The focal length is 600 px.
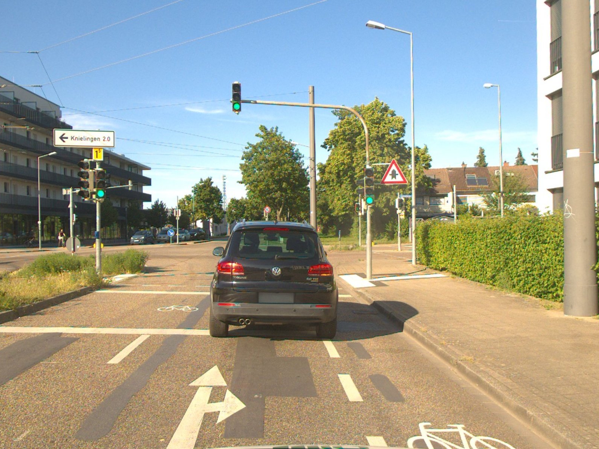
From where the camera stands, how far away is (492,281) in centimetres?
1517

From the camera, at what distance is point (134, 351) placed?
7.62m

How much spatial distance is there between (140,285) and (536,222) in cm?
1004

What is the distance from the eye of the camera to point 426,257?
21703mm

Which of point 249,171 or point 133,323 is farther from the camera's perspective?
point 249,171

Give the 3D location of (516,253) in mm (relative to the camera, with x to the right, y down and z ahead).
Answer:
(4672, 589, 13140)

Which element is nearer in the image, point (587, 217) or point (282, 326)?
point (282, 326)

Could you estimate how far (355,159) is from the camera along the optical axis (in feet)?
159

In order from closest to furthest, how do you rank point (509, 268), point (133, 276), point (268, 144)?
1. point (509, 268)
2. point (133, 276)
3. point (268, 144)

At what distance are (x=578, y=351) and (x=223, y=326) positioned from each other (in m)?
4.44

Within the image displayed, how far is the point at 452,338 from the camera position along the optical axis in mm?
8125

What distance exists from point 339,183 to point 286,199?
1904 centimetres

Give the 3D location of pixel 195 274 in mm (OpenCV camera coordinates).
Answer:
(-3497, 1620, 20386)

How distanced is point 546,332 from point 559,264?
135 inches

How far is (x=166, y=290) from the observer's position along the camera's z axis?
1492cm

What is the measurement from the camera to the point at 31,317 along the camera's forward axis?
1019 centimetres

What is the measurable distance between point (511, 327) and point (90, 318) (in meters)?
6.83

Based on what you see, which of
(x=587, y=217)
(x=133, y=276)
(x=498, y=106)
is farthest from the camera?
(x=498, y=106)

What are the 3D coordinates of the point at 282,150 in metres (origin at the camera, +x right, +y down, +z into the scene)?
(-1.92, -7.68, 65.96)

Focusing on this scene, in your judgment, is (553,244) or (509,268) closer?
(553,244)

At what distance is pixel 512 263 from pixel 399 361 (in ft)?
23.3

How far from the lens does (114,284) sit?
1648cm

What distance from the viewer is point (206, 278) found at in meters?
19.0
